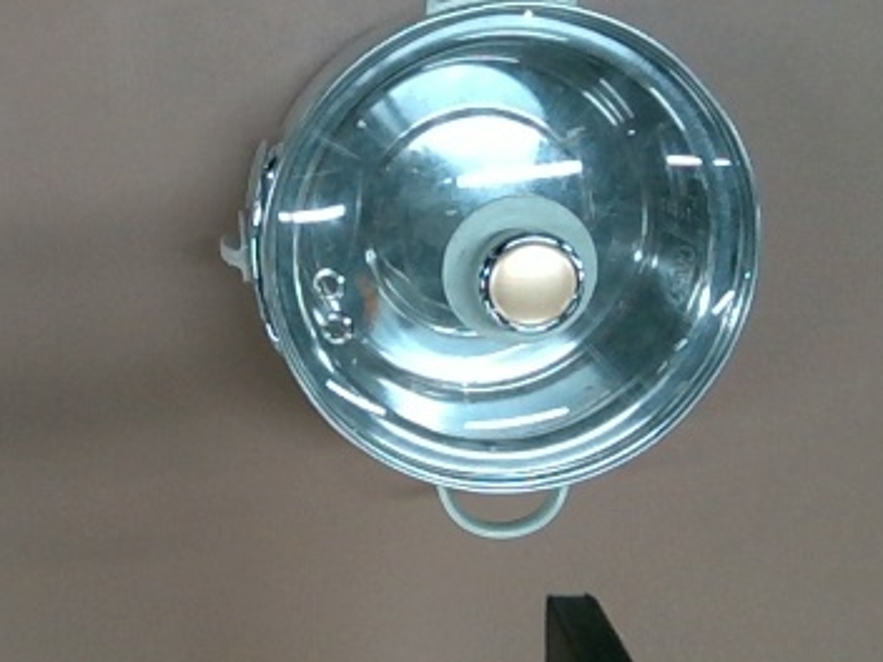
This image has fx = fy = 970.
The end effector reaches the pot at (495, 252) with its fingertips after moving 87 millimeters to the right, 34 millimeters up and 260 millimeters forward.
